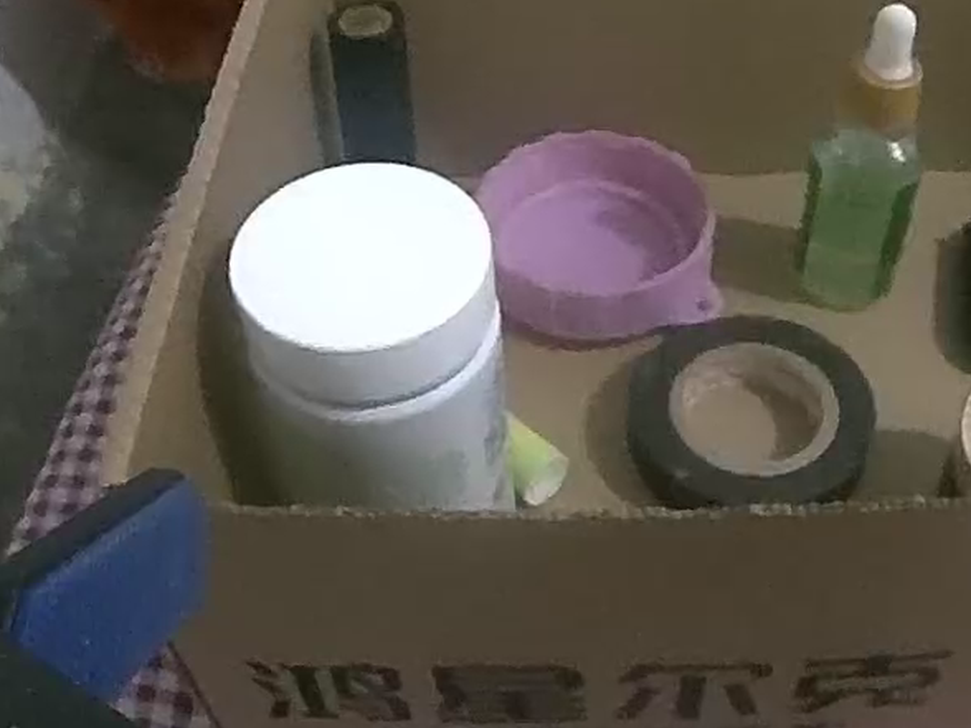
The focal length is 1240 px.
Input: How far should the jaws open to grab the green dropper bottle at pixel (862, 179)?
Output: About 31 millimetres
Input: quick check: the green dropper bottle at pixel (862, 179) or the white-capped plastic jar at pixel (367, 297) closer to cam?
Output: The white-capped plastic jar
